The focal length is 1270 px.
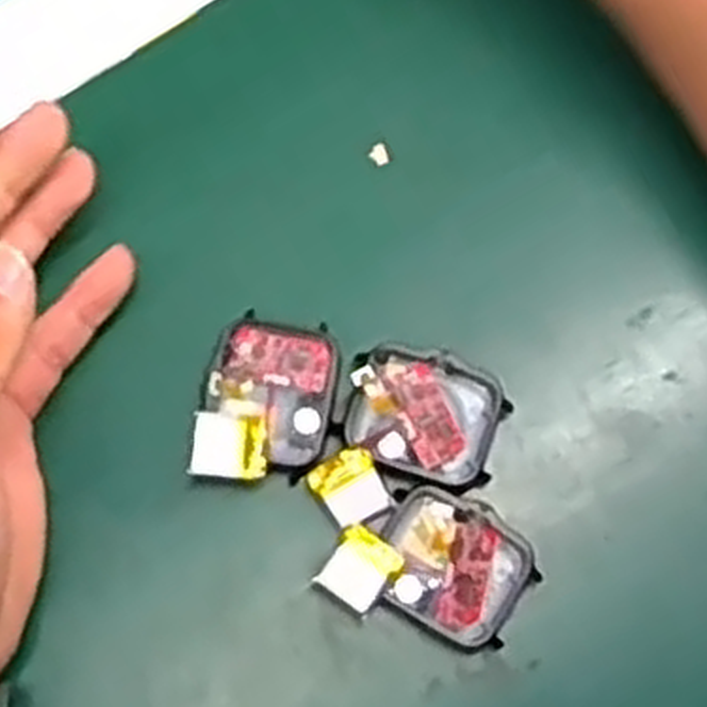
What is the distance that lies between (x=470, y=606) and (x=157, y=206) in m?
0.158

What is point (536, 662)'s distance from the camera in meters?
0.366

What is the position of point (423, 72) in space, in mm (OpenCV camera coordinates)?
(22, -89, 412)

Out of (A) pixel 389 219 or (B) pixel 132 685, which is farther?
(A) pixel 389 219

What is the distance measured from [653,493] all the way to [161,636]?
0.153 metres

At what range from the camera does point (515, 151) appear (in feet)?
1.343

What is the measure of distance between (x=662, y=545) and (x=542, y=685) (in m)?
0.056

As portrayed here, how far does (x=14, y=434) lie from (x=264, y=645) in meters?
0.095

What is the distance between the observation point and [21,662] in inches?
13.92

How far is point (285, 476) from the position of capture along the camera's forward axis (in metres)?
0.378

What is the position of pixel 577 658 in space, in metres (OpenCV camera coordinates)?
(0.065, 0.089, 0.366)

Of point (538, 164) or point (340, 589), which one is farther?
point (538, 164)

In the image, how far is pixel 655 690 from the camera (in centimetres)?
36.4

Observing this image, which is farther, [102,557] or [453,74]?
[453,74]

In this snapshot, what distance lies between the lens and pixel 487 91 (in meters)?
0.411

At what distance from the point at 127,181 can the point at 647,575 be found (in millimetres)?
201

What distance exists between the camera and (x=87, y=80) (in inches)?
16.16

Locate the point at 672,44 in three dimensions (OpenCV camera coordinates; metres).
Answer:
(0.094, -0.090, 0.381)

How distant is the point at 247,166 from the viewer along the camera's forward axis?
0.410m

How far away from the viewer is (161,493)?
37.6cm

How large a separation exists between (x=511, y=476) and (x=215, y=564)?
93 millimetres
